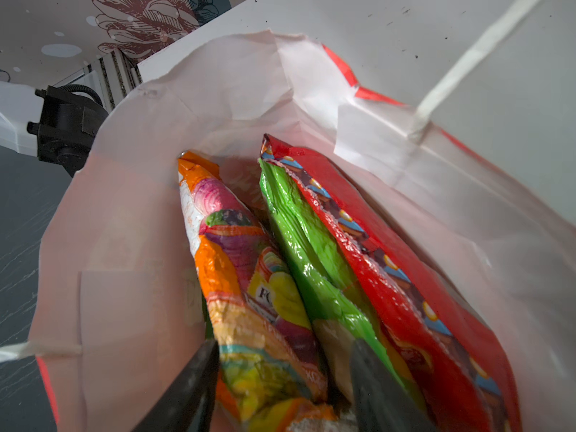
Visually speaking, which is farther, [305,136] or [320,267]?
[305,136]

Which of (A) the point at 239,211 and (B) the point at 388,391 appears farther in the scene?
(A) the point at 239,211

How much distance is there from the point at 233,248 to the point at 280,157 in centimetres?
7.1

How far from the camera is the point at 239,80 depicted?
0.399 ft

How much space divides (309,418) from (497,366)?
9.6 centimetres

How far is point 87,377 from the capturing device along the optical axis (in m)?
0.105

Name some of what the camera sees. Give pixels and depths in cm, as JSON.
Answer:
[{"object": "green chip bag", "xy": [299, 231], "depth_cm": 14.8}]

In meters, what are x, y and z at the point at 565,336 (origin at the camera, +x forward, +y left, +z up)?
(0.090, -0.101, -0.041)

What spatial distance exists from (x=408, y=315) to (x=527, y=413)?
6.2 cm

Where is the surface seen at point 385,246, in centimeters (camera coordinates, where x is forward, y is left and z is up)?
(13.6, -5.4, -1.6)

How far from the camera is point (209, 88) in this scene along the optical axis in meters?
0.122

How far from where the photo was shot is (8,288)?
400 mm

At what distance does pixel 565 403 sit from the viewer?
9.6 centimetres

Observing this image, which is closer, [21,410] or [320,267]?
[320,267]

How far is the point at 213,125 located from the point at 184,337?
12.9 centimetres

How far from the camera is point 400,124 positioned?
84 millimetres

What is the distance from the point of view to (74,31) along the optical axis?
478mm

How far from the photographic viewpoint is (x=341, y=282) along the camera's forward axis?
0.140 m
